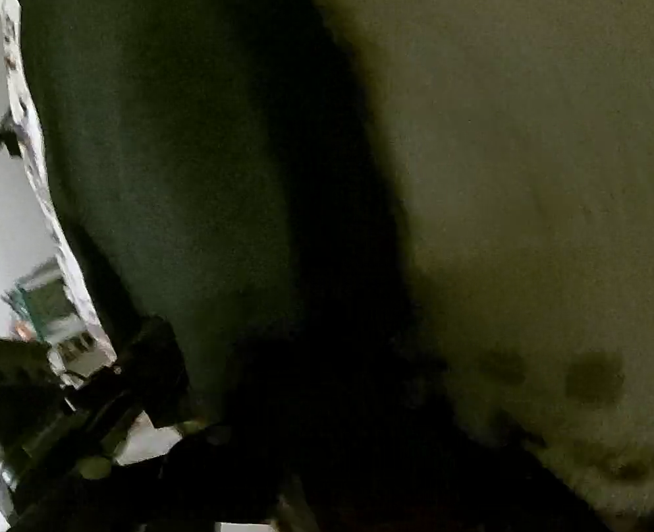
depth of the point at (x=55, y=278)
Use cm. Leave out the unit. 150
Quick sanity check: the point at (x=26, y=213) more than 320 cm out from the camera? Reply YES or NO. NO
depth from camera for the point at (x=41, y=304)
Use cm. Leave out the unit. 143
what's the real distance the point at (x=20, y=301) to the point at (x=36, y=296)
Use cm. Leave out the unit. 9
